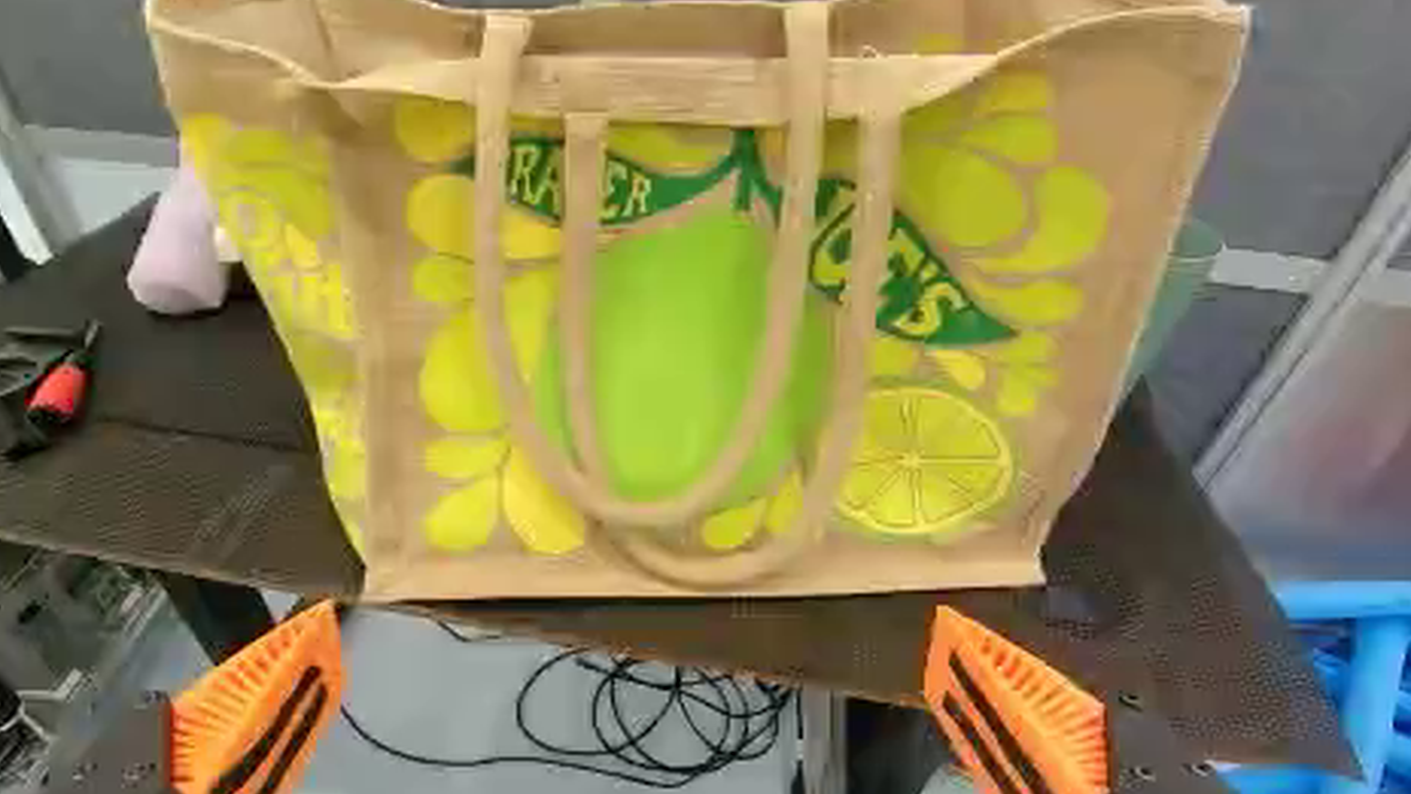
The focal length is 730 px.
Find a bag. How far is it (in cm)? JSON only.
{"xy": [664, 296], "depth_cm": 42.7}
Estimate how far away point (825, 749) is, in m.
1.075
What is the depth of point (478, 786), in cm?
103.2
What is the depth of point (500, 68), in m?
0.346
